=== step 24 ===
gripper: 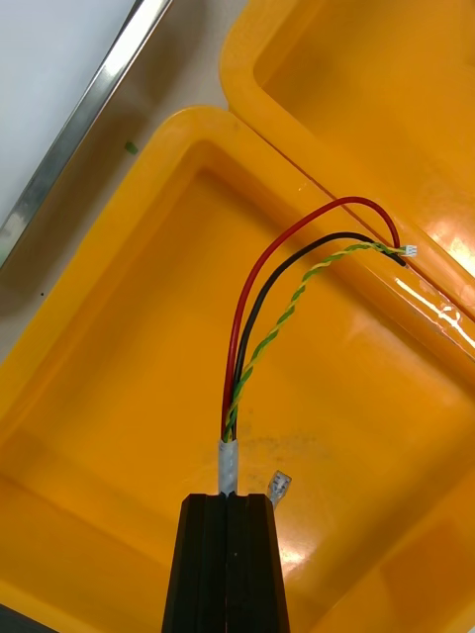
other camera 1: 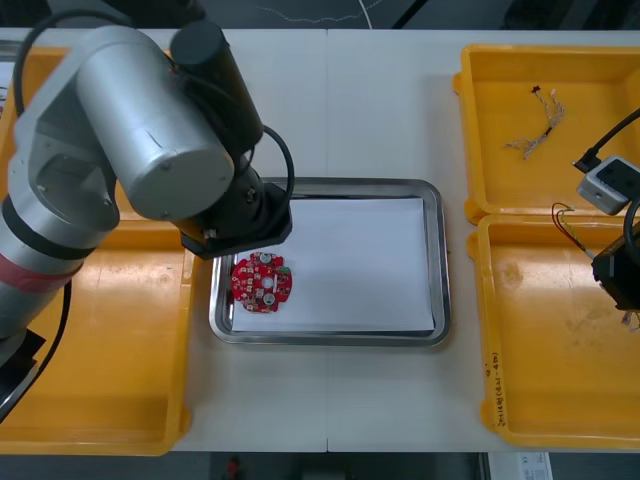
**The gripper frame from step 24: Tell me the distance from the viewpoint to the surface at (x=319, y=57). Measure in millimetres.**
227 millimetres

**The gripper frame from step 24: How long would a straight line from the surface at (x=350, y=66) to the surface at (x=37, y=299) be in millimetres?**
243 millimetres

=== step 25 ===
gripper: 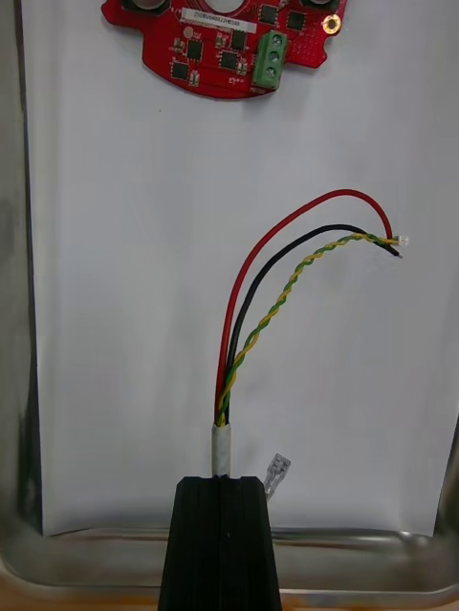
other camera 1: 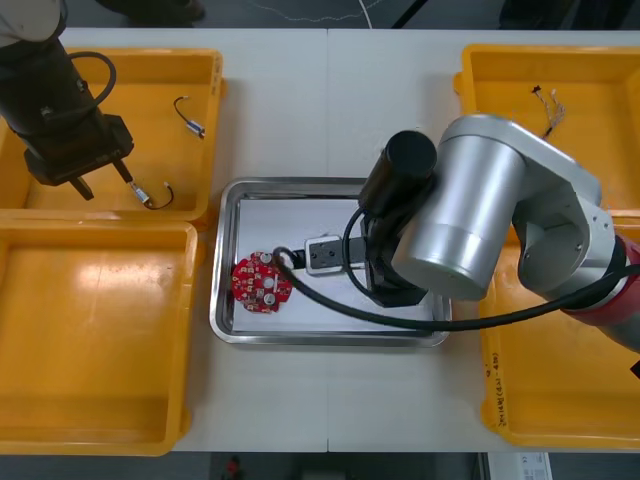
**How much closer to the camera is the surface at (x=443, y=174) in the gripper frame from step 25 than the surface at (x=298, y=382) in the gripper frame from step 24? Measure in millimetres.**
114 millimetres

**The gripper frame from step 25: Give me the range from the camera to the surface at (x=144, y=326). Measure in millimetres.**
175 millimetres

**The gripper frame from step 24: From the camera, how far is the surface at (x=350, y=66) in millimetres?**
229 millimetres

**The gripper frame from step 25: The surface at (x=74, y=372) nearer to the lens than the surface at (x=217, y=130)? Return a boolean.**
False

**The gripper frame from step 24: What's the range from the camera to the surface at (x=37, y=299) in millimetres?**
257 millimetres

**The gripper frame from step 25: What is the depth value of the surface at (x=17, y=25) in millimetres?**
137 millimetres

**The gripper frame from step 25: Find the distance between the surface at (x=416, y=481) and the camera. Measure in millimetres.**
207 millimetres

